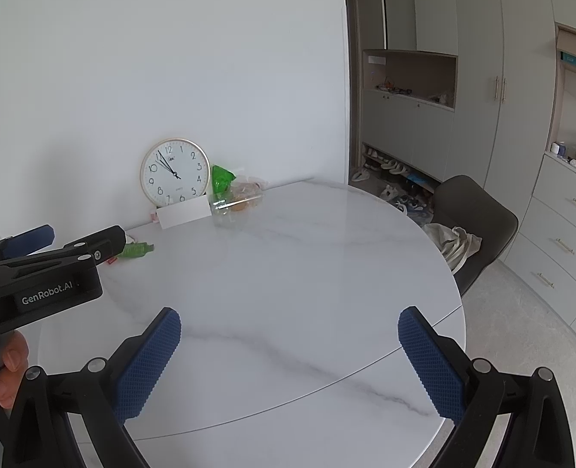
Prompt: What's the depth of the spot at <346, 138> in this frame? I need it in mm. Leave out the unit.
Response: 1108

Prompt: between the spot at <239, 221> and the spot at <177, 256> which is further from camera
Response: spot at <239, 221>

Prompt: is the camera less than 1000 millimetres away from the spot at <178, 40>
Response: Yes.

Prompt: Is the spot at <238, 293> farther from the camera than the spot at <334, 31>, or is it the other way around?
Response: spot at <334, 31>

